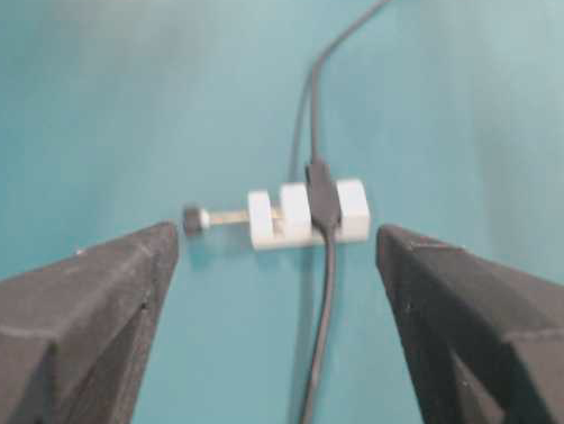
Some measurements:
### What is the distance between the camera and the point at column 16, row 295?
The estimated depth of the point at column 16, row 295 from the camera is 10.8 centimetres.

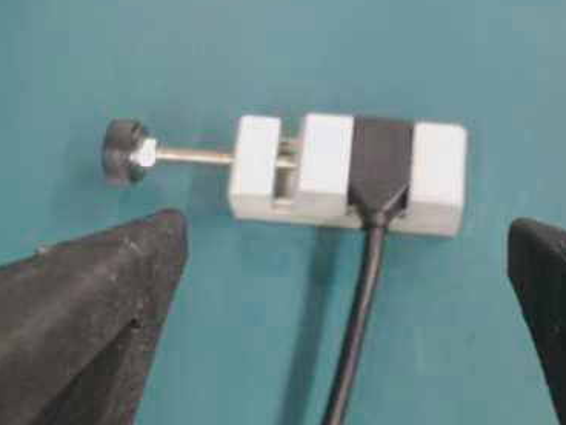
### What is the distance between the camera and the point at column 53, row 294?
The estimated depth of the point at column 53, row 294 from the camera is 11.6 centimetres.

